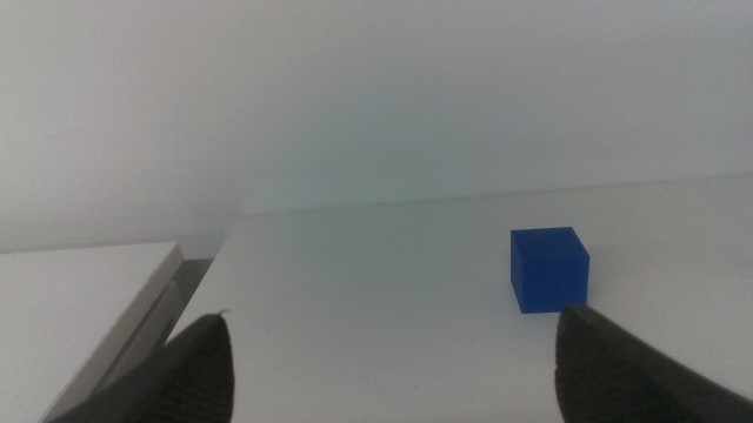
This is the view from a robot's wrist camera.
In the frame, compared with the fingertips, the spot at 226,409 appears lower.
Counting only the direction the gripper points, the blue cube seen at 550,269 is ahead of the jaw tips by 25.6 cm.
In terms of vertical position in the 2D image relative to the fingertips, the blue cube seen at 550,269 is further up.
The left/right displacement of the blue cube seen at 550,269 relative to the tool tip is 12.6 cm right.
